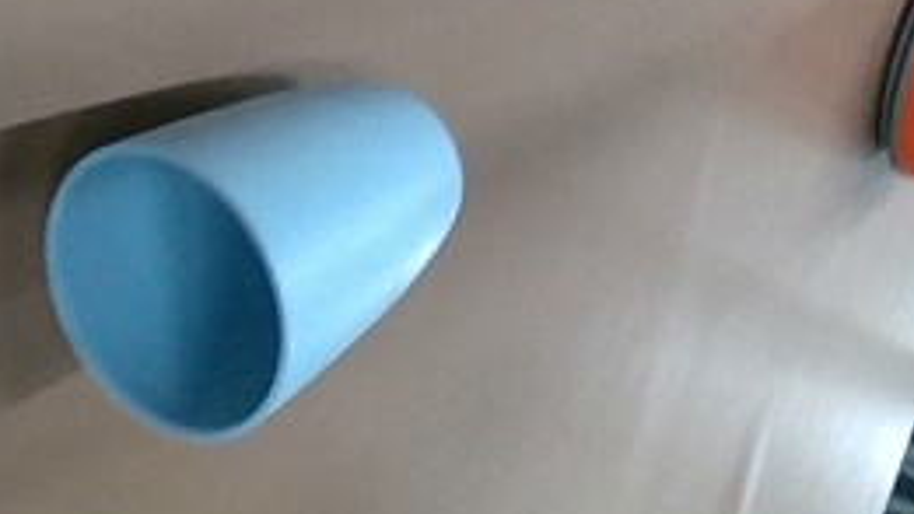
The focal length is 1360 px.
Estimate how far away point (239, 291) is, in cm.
36.2
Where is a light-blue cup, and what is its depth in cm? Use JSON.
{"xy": [302, 263], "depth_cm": 31.5}
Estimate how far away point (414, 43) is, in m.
0.451
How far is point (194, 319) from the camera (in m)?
0.353
